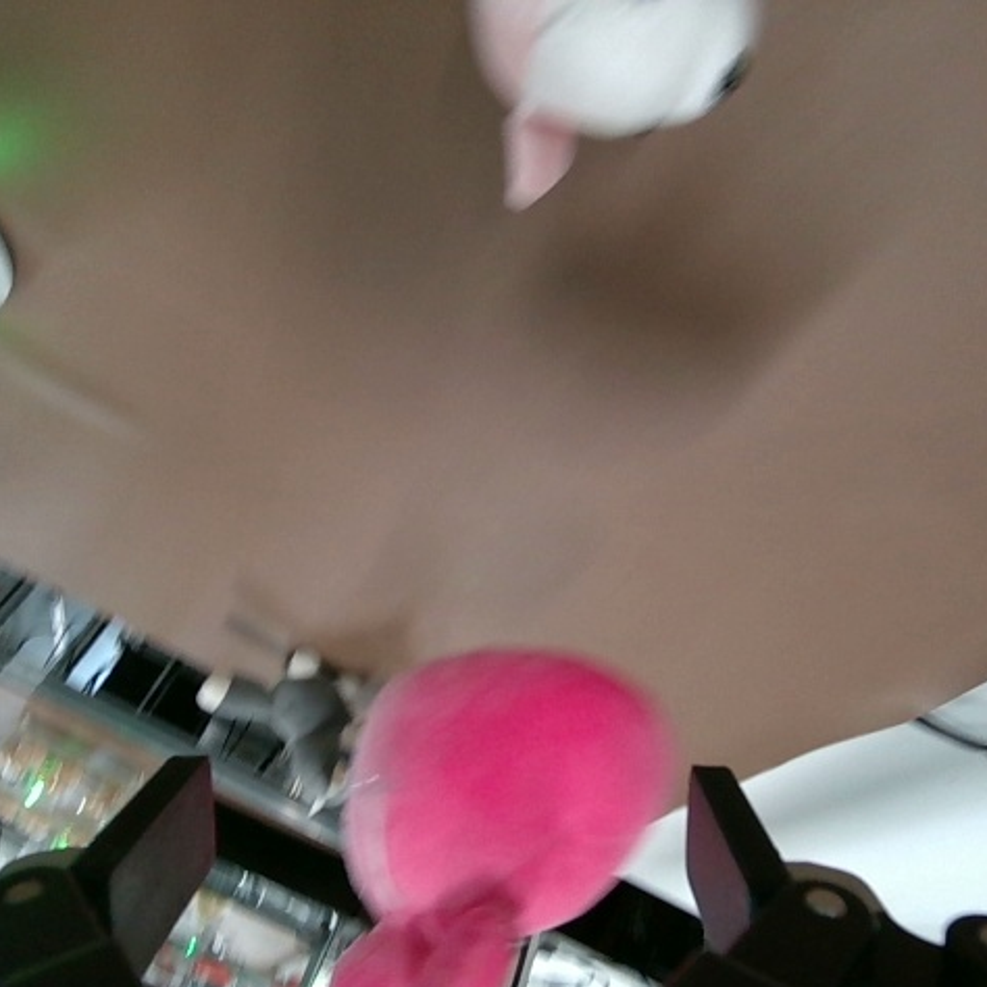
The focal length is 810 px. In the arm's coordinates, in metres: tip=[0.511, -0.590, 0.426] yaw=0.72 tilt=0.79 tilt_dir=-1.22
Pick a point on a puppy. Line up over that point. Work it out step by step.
Puppy: pixel (611, 53)
Going straight down, the gripper lands at: (742, 95)
Error right in the image ≈ -0.051 m
Error up in the image ≈ 0.047 m
Image right, in the arm's axes = (cos(yaw), sin(yaw)) = (cos(0.72), sin(0.72)) = (0.752, 0.659)
Image up, in the arm's axes = (-sin(yaw), cos(yaw)) = (-0.659, 0.752)
Move = error right · image right + error up · image up = -0.051 · (0.752, 0.659) + 0.047 · (-0.659, 0.752) = (-0.069, 0.002) m
Goal = tip + move = (0.511, -0.590) + (-0.069, 0.002) = (0.442, -0.588) m
Length of the move = √((-0.069)² + 0.002²) = 0.069 m
Lined up before moving (within 0.02 m)? 0.069 ≥ 0.02, so no
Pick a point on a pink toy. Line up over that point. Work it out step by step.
Pink toy: pixel (496, 804)
Going straight down, the gripper lands at: (742, 95)
Error right in the image ≈ -0.010 m
Error up in the image ≈ -0.108 m
Image right, in the arm's axes = (cos(yaw), sin(yaw)) = (cos(0.72), sin(0.72)) = (0.752, 0.659)
Image up, in the arm's axes = (-sin(yaw), cos(yaw)) = (-0.659, 0.752)
Move = error right · image right + error up · image up = -0.010 · (0.752, 0.659) + (-0.108) · (-0.659, 0.752) = (0.064, -0.088) m
Goal = tip + move = (0.511, -0.590) + (0.064, -0.088) = (0.575, -0.678) m
Length of the move = √(0.064² + (-0.088)²) = 0.109 m
Lined up before moving (within 0.02 m)? 0.109 ≥ 0.02, so no
